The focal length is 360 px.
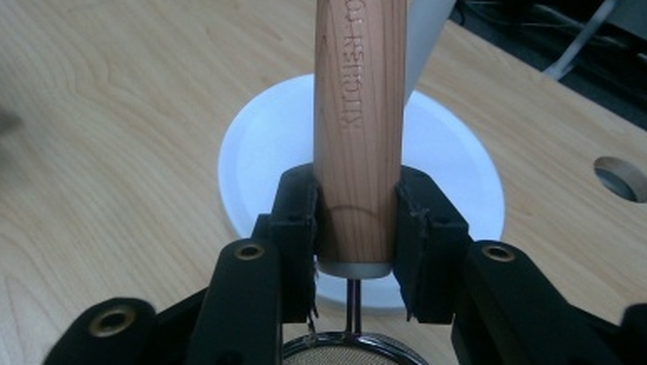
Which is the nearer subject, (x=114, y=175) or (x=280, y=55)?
(x=114, y=175)

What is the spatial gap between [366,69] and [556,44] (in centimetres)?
196.2

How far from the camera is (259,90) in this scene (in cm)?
31.6

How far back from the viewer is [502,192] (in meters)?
0.27

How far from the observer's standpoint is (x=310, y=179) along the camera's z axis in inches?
3.84

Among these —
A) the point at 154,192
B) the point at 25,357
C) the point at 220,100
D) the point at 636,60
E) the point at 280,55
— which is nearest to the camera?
the point at 25,357

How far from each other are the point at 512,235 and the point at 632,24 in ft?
4.90

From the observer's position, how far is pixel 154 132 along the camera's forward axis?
0.27m

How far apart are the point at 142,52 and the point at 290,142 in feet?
0.57

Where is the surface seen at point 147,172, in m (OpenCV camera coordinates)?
(-0.123, -0.007, 0.250)

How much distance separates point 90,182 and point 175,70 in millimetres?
128

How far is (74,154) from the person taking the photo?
0.25m

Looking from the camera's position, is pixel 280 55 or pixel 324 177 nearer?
pixel 324 177

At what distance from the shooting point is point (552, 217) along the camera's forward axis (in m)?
0.28

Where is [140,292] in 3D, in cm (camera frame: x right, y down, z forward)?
(-10.4, 6.3, 20.3)

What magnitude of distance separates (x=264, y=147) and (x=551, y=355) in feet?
0.77

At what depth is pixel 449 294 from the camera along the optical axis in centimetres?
7.9

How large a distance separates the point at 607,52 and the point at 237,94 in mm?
1954

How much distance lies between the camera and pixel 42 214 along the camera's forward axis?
221mm

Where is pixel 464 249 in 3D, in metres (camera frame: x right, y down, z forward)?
(0.029, 0.014, 0.076)

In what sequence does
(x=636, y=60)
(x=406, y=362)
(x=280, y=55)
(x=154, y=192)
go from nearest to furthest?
1. (x=406, y=362)
2. (x=154, y=192)
3. (x=280, y=55)
4. (x=636, y=60)

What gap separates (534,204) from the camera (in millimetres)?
283

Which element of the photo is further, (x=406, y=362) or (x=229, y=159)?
(x=229, y=159)
